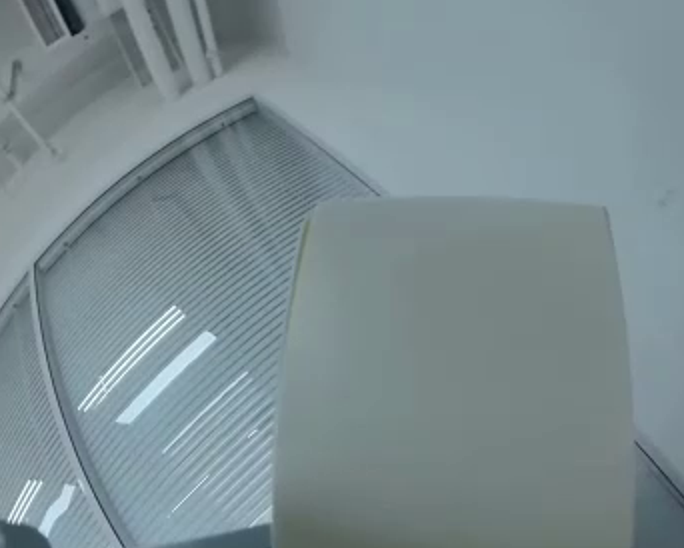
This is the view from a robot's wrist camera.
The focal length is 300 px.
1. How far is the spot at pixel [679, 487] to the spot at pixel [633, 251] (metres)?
0.670 metres
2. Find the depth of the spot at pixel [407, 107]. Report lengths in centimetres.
76.0 centimetres
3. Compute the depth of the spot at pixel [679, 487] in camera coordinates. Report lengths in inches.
12.6 inches
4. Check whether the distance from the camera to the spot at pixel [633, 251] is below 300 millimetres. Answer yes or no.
No
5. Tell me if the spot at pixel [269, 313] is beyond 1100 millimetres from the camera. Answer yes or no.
No
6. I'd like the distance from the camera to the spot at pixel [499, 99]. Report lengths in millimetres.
568 millimetres
